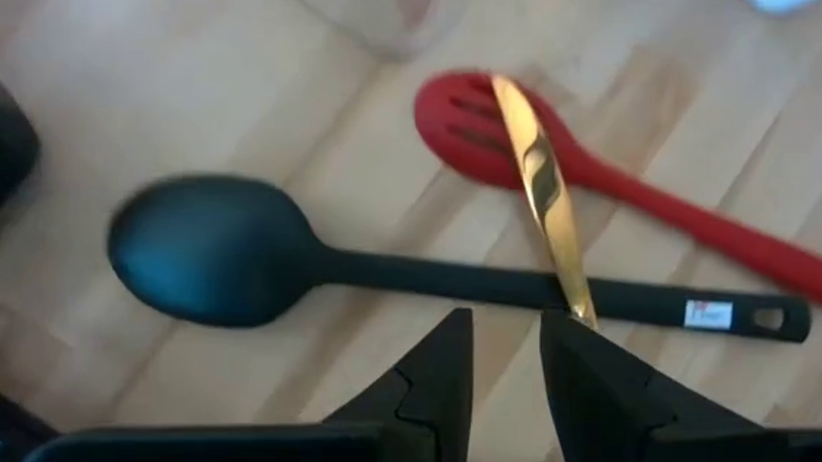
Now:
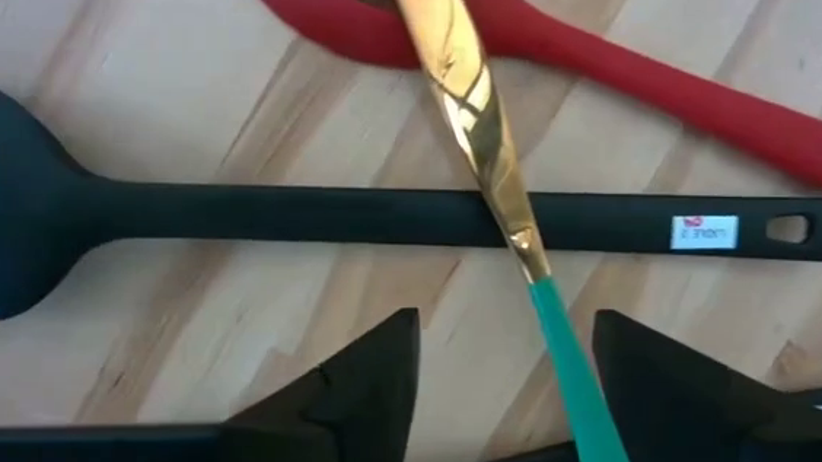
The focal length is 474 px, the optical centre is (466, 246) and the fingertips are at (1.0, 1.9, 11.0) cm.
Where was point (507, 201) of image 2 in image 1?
[574, 281]
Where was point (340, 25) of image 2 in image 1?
[470, 157]
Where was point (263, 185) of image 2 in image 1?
[412, 258]
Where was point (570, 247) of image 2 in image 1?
[614, 315]
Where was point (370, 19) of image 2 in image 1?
[492, 160]
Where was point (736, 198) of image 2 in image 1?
[731, 293]
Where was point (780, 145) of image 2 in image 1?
[762, 257]
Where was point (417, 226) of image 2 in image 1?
[510, 294]
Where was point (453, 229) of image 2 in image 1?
[535, 296]
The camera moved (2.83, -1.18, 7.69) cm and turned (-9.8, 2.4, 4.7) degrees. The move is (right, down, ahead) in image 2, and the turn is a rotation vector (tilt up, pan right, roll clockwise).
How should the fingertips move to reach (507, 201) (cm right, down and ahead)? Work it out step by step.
In image 1: (574, 281)
Lens distortion: small
Corrected for the turn = (574, 281) rotated by (9.8, -2.4, -4.7) degrees = (553, 192)
Shift in x = 553 − 507 = 46 px
Pixels from centre = 553 − 466 = 87 px
Depth = (focal length × move right − pixels from centre × move ahead) ÷ shift = (474 × 2.83 − 87 × 7.69) ÷ 46 = (1341.42 − 669.03) ÷ 46 = 672.39 ÷ 46 = 14.6 cm
Right of the camera = (x − centre x) × depth ÷ focal length = (507 − 466) × 14.6 ÷ 474 = 1.3 cm
Down from the camera = (y − centre y) × depth ÷ focal length = (201 − 246) × 14.6 ÷ 474 = -1.4 cm
Offset = (right, down, depth) − fingertips = (1.3, -1.4, 14.6) − (1.0, 1.9, 11.0) = (0.3, -3.3, 3.6) cm
Between the fingers? no
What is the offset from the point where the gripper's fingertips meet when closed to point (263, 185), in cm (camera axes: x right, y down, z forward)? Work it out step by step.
In image 1: (412, 258)
Lens distortion: small
Corrected for the turn = (412, 258) rotated by (9.8, -2.4, -4.7) degrees = (389, 182)
Shift in x = 389 − 263 = 126 px
Pixels from centre = 389 − 466 = -77 px
Depth = (focal length × move right − pixels from centre × move ahead) ÷ shift = (474 × 2.83 − (-77) × 7.69) ÷ 126 = (1341.42 − (-592.13)) ÷ 126 = 1933.55 ÷ 126 = 15.3 cm
Right of the camera = (x − centre x) × depth ÷ focal length = (263 − 466) × 15.3 ÷ 474 = -6.6 cm
Down from the camera = (y − centre y) × depth ÷ focal length = (185 − 246) × 15.3 ÷ 474 = -2.0 cm
Offset = (right, down, depth) − fingertips = (-6.6, -2.0, 15.3) − (1.0, 1.9, 11.0) = (-7.6, -3.9, 4.3) cm
Between the fingers? no
